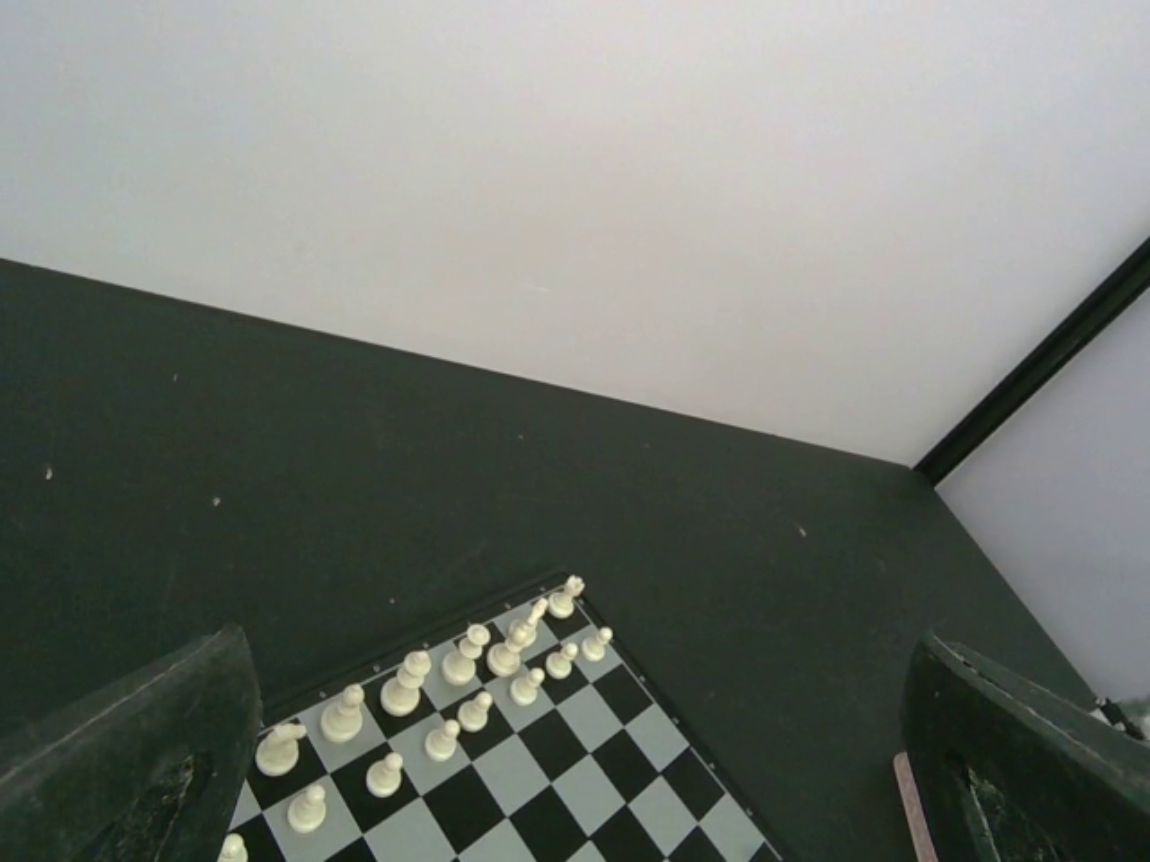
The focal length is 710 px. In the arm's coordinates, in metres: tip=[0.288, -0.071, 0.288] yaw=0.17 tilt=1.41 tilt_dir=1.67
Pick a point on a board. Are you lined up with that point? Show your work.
Board: pixel (588, 773)
Going straight down, the gripper lands: below the picture
Gap right in the picture: about 0.126 m
Gap up in the picture: about 0.145 m
Picture right, in the arm's axes = (cos(yaw), sin(yaw)) = (cos(0.17), sin(0.17)) = (0.986, 0.169)
Picture up, in the arm's axes = (-sin(yaw), cos(yaw)) = (-0.169, 0.986)
Move = gap right * picture right + gap up * picture up = 0.126 * (0.986, 0.169) + 0.145 * (-0.169, 0.986) = (0.100, 0.164) m
Target = tip + move = (0.288, -0.071) + (0.100, 0.164) = (0.388, 0.093) m
Length of the move = sqrt(0.100^2 + 0.164^2) = 0.192 m
Lined up (within 0.02 m)? 0.192 >= 0.02, so no
